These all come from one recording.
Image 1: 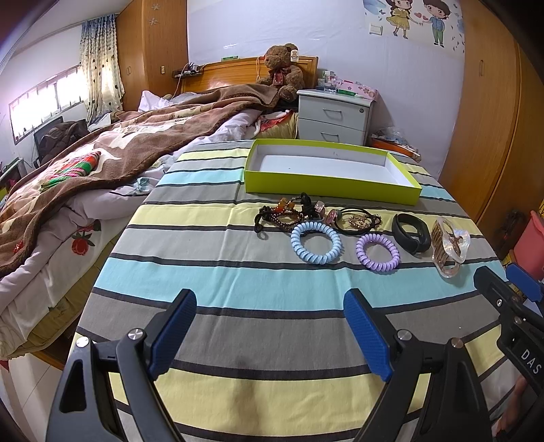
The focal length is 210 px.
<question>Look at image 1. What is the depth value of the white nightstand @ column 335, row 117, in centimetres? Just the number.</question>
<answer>94.3</answer>
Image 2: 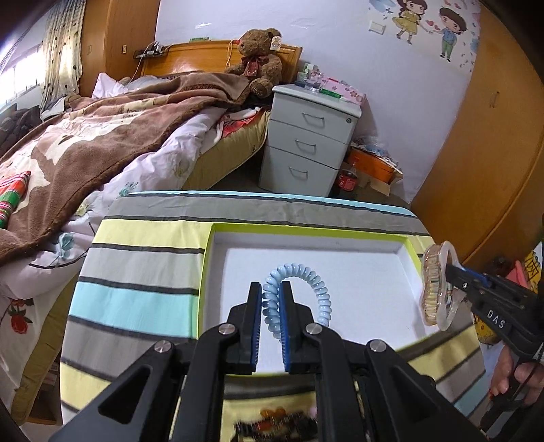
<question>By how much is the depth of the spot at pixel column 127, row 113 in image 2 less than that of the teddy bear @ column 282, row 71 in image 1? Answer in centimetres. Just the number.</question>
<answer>31.1</answer>
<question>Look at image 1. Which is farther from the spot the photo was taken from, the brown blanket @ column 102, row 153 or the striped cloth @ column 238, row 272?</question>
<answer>brown blanket</answer>
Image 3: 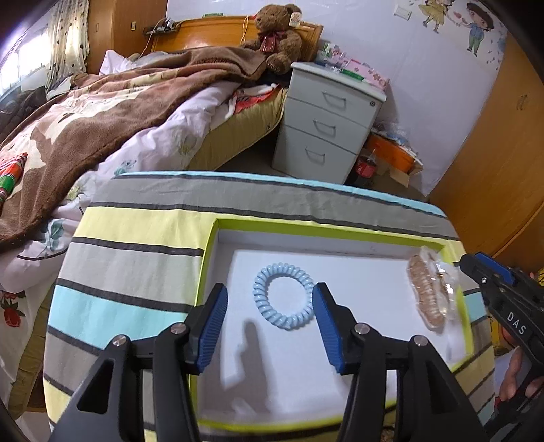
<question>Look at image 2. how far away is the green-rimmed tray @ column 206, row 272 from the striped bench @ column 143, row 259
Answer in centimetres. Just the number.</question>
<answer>8.7</answer>
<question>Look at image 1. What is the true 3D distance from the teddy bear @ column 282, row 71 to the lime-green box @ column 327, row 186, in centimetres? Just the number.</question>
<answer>120.6</answer>
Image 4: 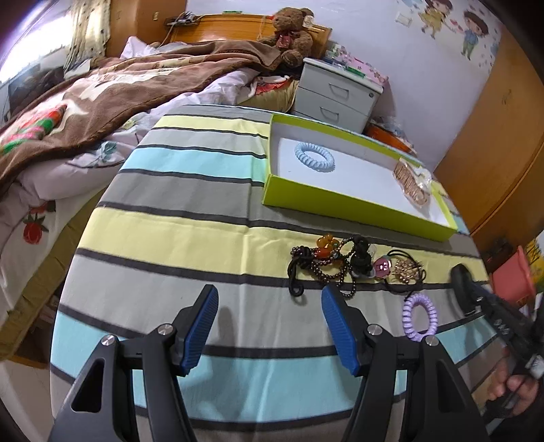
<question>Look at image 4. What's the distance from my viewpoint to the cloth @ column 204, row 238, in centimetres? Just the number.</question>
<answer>15.8</answer>
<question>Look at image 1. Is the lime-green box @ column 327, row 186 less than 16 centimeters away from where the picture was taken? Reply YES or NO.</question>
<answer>NO.</answer>
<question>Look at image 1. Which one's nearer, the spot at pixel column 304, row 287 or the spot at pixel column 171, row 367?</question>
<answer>spot at pixel column 171, row 367</answer>
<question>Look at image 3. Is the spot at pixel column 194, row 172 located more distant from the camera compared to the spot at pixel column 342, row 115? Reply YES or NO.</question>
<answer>NO.</answer>
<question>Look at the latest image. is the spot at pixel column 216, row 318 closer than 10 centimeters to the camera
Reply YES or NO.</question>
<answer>NO.</answer>
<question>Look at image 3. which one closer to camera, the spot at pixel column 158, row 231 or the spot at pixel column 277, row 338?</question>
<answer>spot at pixel column 277, row 338</answer>
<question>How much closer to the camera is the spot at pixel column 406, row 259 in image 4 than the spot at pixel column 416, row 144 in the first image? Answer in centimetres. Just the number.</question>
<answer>91.9</answer>
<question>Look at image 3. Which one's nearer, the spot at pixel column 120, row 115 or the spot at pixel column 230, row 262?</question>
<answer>spot at pixel column 230, row 262</answer>
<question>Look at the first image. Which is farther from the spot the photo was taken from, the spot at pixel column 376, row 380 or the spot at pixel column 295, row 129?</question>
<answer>spot at pixel column 295, row 129</answer>
